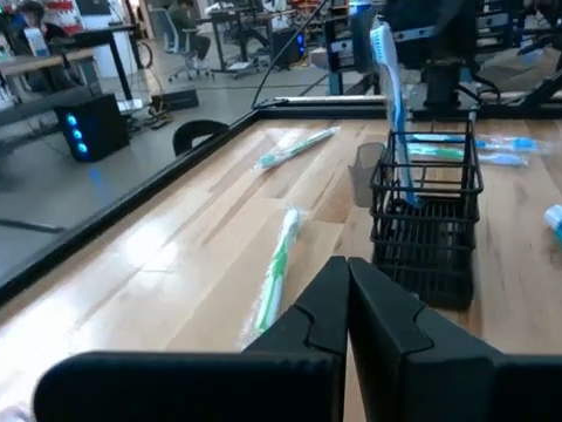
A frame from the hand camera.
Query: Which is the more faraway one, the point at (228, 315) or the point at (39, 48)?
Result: the point at (39, 48)
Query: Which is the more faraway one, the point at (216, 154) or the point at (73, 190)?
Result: the point at (73, 190)
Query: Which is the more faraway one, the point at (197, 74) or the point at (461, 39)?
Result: the point at (197, 74)
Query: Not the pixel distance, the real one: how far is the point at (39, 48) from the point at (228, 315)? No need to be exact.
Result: approximately 12 feet
